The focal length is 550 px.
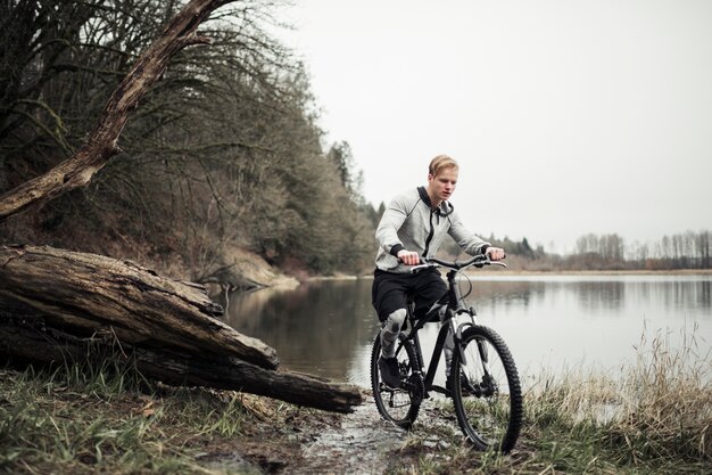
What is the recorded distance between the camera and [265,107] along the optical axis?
12.4m

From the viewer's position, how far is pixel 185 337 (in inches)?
155

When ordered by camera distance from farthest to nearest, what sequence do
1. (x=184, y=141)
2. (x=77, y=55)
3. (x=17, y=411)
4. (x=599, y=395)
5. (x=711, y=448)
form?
1. (x=184, y=141)
2. (x=77, y=55)
3. (x=599, y=395)
4. (x=711, y=448)
5. (x=17, y=411)

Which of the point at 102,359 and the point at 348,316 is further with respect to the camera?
the point at 348,316

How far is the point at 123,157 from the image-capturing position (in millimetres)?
11938

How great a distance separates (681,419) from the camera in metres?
4.22

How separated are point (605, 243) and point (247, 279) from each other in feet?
164

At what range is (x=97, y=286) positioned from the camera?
395cm

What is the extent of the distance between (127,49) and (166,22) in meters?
1.16

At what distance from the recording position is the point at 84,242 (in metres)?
15.7

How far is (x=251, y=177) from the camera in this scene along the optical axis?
632 inches

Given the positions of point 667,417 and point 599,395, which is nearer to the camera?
point 667,417

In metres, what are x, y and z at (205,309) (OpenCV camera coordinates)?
(-1.07, 0.51, 3.91)

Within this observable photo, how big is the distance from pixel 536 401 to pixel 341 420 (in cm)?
188

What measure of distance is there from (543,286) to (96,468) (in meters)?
40.7

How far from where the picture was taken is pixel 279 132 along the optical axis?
51.0 ft

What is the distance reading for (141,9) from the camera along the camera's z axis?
11.0 metres

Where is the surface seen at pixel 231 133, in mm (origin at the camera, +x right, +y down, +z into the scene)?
(-2968, -2466, 13148)

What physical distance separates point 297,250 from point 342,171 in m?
31.1

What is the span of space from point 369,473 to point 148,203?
11932 millimetres

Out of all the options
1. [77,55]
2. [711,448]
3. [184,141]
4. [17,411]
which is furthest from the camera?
[184,141]

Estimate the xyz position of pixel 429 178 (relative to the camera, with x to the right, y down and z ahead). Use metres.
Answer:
(0.58, -0.47, 4.35)

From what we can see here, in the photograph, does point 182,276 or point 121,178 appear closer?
point 121,178
